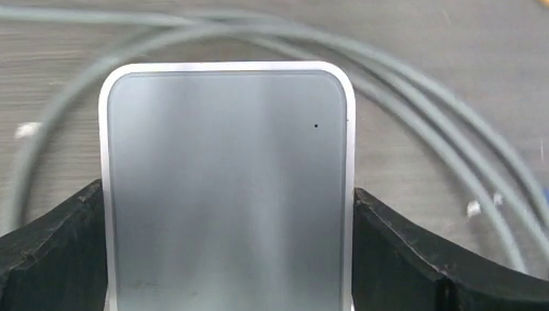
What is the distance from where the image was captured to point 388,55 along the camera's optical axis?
0.235 m

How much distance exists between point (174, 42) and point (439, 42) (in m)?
0.132

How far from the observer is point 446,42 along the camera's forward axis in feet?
0.783

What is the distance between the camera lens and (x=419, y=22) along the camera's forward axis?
237mm

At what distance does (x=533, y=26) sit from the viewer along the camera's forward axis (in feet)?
0.797

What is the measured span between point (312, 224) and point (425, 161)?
13.1 cm

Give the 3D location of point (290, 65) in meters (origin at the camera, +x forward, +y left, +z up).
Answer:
(0.124, -0.004, 0.024)

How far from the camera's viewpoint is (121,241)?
0.126 m

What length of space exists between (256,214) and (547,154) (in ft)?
0.620

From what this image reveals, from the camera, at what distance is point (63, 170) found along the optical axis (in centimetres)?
22.3

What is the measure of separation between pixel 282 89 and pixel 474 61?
156mm

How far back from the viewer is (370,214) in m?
0.121

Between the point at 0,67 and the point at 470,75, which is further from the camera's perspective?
the point at 470,75

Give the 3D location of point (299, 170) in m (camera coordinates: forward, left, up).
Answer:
(0.127, -0.007, -0.004)

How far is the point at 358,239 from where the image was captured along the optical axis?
0.427 ft

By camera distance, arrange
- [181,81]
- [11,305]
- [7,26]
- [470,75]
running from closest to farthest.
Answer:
1. [11,305]
2. [181,81]
3. [7,26]
4. [470,75]

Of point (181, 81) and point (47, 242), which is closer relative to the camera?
point (47, 242)

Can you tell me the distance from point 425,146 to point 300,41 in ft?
0.269

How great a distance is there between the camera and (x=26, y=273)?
8.0 centimetres

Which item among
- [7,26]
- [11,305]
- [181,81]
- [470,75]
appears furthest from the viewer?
[470,75]

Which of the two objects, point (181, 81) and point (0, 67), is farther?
point (0, 67)

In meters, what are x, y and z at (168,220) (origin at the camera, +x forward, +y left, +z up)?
(0.126, 0.029, -0.018)

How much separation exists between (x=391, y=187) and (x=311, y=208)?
122 mm
